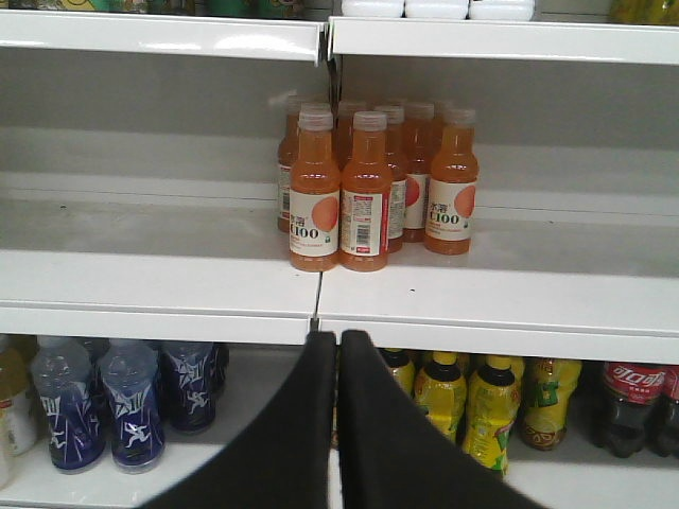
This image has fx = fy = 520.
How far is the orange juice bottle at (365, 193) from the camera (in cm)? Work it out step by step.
Real size: about 19.5 cm
Endpoints: (364, 271), (368, 112)
Size in pixels = sqrt((368 - 364)^2 + (271 - 112)^2) = 159 px
Depth = focal length * real size / size in pixels = 520 * 19.5 / 159 = 63.8 cm
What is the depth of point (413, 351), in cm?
71.3
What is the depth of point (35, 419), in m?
0.766
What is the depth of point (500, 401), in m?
0.667
